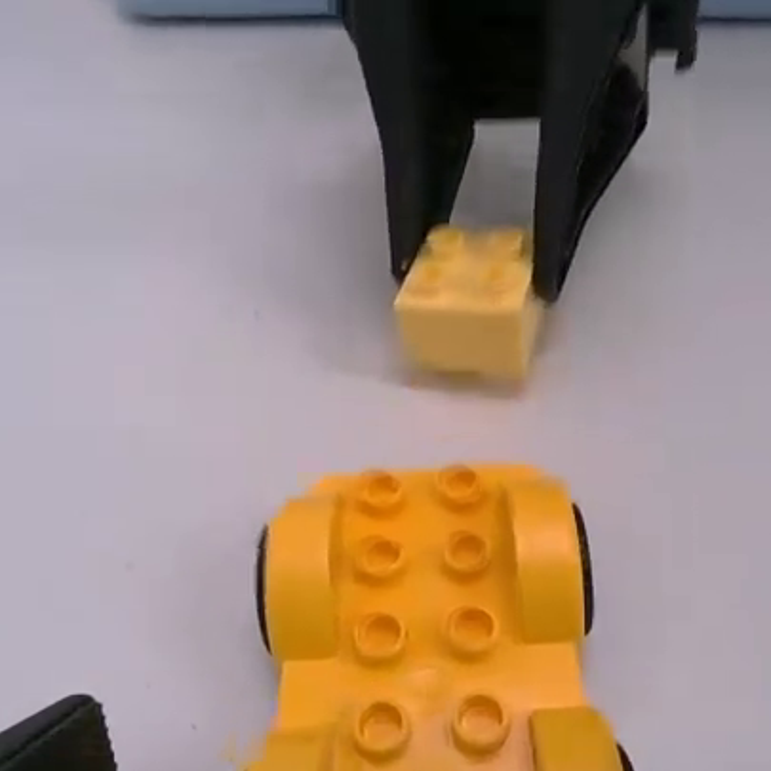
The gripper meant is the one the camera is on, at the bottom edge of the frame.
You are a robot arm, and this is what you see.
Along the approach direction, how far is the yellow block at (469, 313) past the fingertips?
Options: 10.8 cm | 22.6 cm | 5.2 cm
10.8 cm

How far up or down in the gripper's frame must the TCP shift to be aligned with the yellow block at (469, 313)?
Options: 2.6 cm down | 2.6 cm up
2.6 cm up

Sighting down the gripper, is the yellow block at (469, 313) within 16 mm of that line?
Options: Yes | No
No

